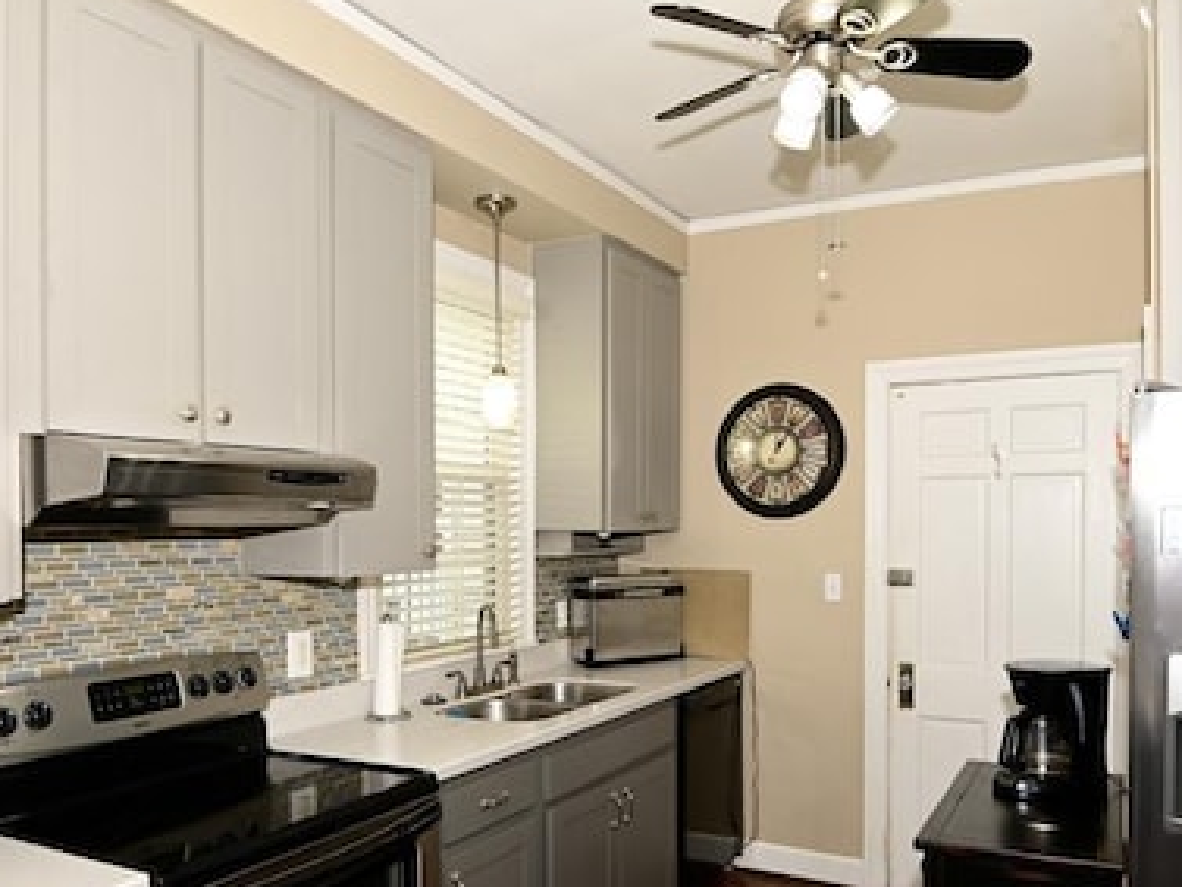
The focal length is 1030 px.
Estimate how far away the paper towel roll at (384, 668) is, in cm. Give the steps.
Opposite edges: (387, 616), (385, 720)
Physical span ~ 30.1 cm
Span in pixels = sqrt((387 - 385)**2 + (720 - 616)**2) = 104 px
Depth = focal length * physical span / span in pixels = 1030 * 30.1 / 104 = 298.1 cm
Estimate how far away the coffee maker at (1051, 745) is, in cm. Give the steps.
Opposite edges: (1051, 661), (1051, 811)
Physical span ~ 34.4 cm
Span in pixels = 811 - 661 = 150 px
Depth = focal length * physical span / span in pixels = 1030 * 34.4 / 150 = 236.2 cm
